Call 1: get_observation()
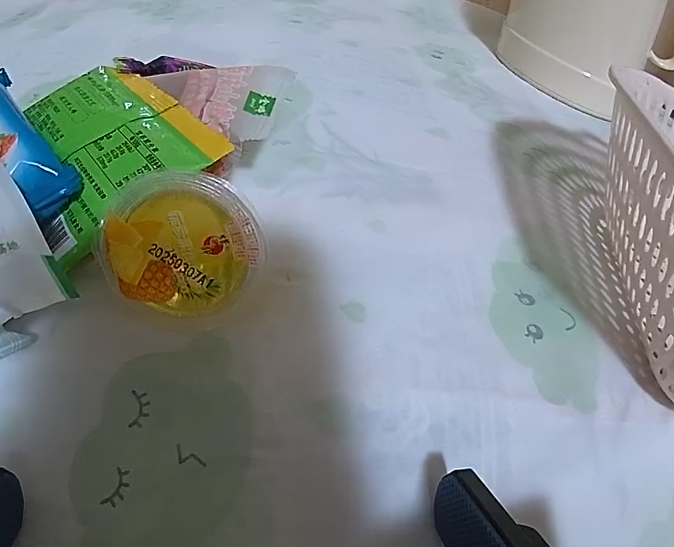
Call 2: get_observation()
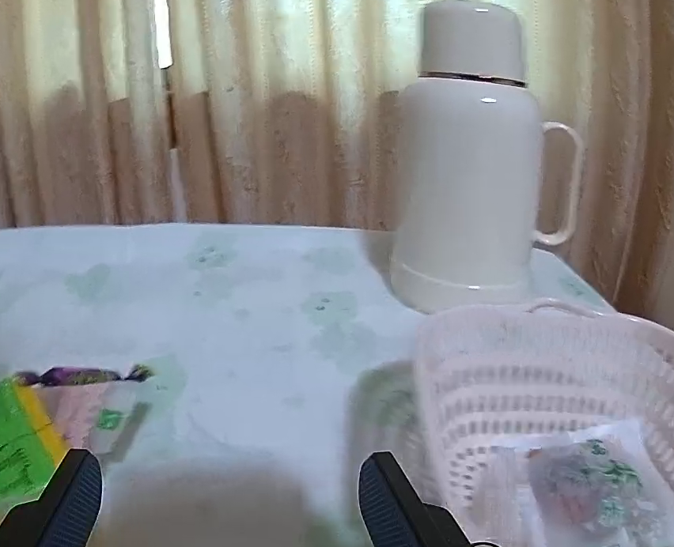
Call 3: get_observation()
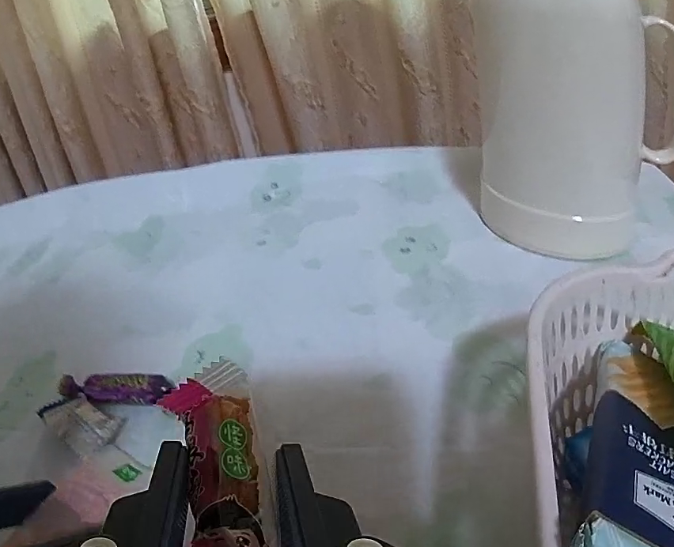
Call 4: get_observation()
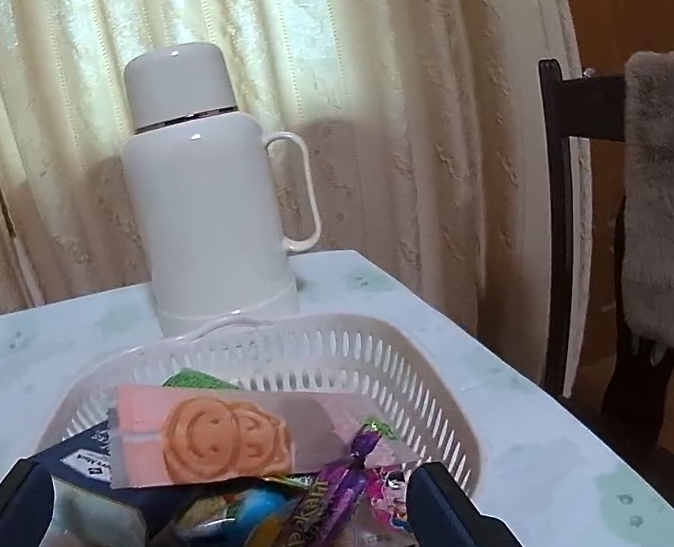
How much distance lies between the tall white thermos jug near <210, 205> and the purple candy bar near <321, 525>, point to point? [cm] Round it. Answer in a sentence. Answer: Measured in 3D, the distance from the tall white thermos jug near <210, 205> to the purple candy bar near <321, 525> is 27 cm.
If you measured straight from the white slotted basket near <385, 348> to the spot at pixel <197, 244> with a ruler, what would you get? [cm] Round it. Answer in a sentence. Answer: Between the white slotted basket near <385, 348> and the spot at pixel <197, 244>, the distance is 19 cm.
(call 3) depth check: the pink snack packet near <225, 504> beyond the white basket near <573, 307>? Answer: nope
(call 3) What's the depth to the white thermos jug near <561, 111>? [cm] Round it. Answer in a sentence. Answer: The z-distance from the camera to the white thermos jug near <561, 111> is 26 cm.
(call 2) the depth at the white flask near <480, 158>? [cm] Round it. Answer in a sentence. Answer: The distance from the camera to the white flask near <480, 158> is 34 cm.
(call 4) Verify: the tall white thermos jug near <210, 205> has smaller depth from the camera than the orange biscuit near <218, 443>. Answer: nope
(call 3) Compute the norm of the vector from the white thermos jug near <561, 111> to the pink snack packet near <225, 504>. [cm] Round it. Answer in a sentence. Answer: The actual distance between the white thermos jug near <561, 111> and the pink snack packet near <225, 504> is close to 27 cm.
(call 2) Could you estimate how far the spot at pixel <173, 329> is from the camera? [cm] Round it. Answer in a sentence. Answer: In camera coordinates, the spot at pixel <173, 329> has a depth of 34 cm.
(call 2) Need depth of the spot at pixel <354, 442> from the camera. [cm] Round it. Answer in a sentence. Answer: The distance from the camera to the spot at pixel <354, 442> is 24 cm.
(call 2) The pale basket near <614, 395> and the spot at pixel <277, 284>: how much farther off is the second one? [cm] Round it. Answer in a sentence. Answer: Along the optical axis, the spot at pixel <277, 284> lies beyond the pale basket near <614, 395> by 19 cm.
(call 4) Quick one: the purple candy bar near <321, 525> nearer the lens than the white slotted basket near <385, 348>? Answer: yep
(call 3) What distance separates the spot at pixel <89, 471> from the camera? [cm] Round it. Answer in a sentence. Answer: The spot at pixel <89, 471> appears at a camera distance of 19 cm.
